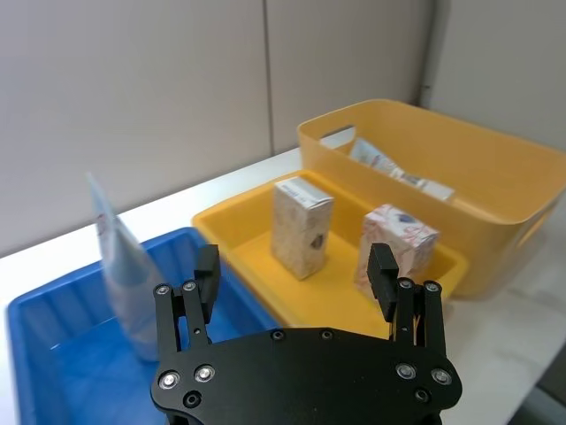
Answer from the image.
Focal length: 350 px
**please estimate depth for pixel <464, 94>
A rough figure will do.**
Approx. 0.74 m

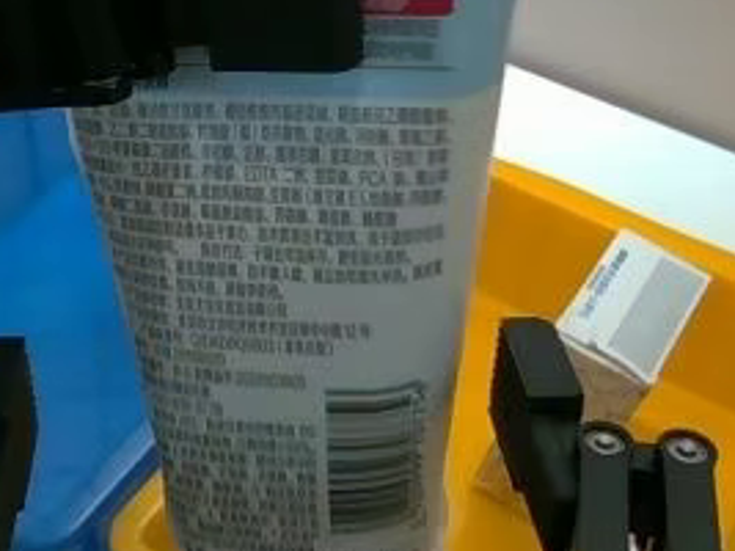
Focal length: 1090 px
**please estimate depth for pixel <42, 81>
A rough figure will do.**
Approx. 0.11 m

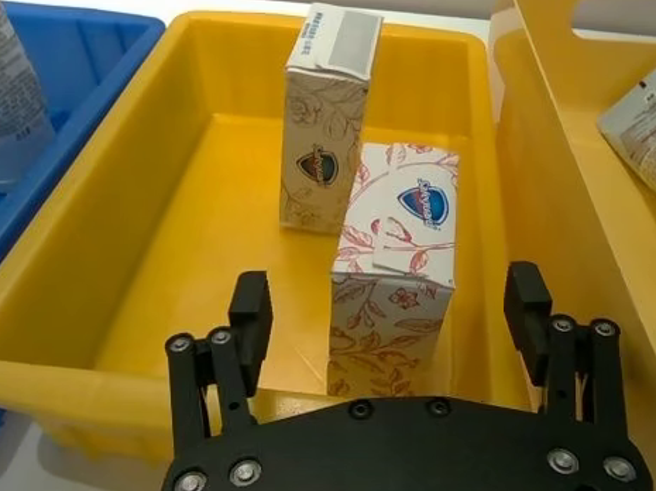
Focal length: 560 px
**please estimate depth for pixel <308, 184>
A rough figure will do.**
Approx. 0.27 m

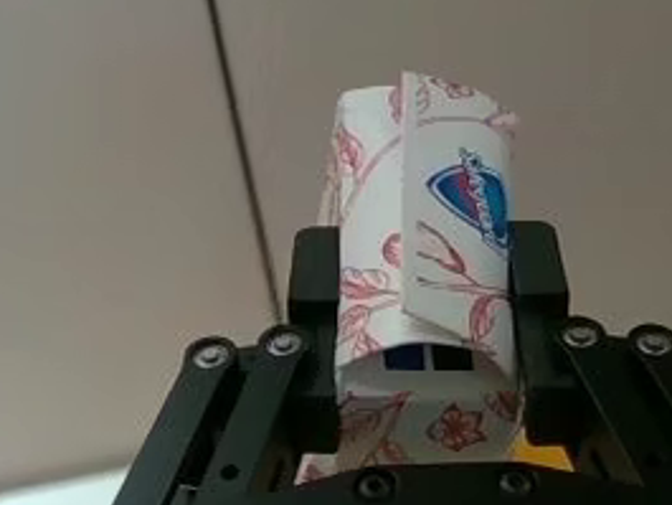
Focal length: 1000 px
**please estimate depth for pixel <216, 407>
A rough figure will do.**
Approx. 0.15 m

